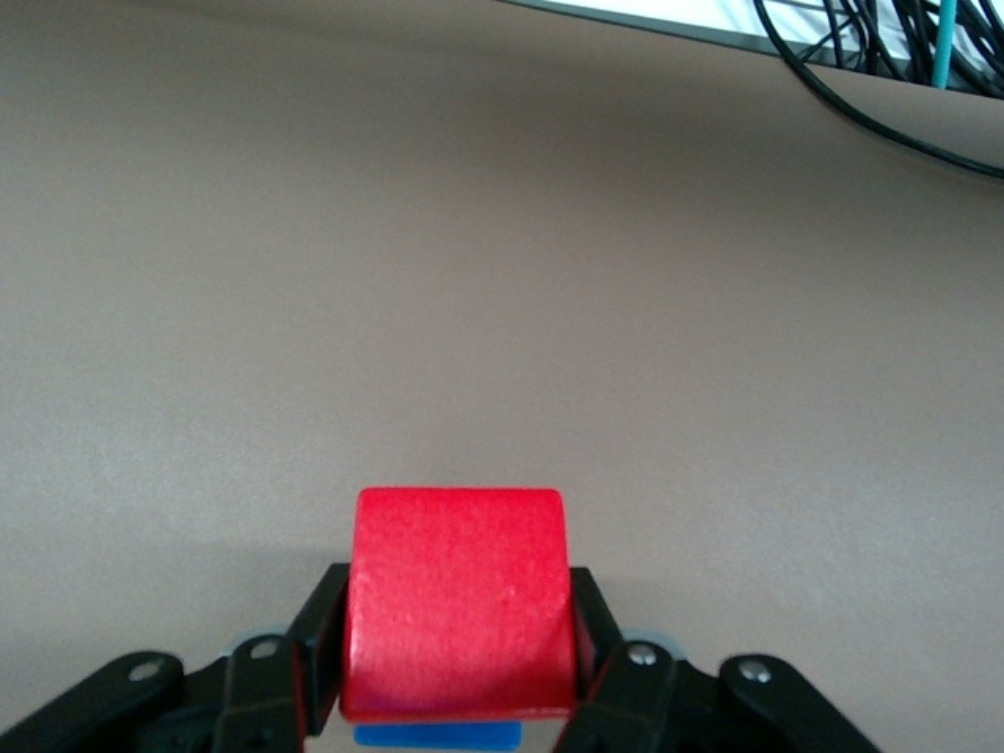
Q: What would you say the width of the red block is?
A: 5.0 cm
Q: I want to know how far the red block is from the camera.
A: 13.4 cm
